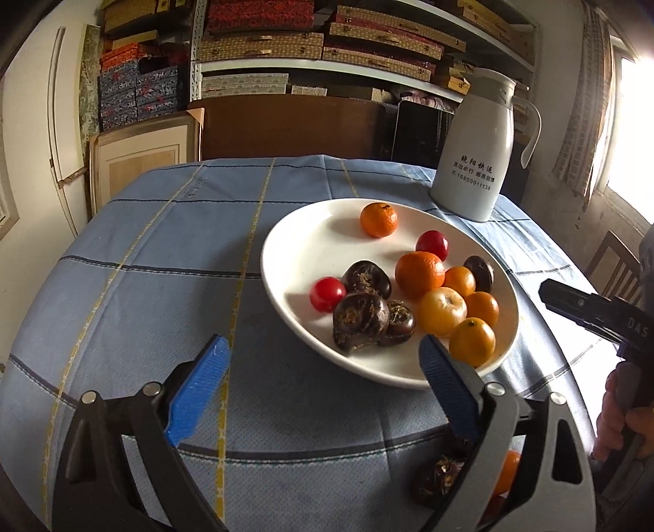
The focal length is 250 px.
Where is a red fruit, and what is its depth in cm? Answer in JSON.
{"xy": [328, 290], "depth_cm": 18.9}
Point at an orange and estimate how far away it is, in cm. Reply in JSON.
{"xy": [419, 270], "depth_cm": 20.3}
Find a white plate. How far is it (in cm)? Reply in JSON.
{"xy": [316, 241], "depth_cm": 27.7}
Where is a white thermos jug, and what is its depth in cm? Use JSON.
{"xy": [475, 156], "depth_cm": 35.0}
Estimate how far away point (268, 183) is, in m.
0.421
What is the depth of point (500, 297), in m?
0.214
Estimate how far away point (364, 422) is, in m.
0.144
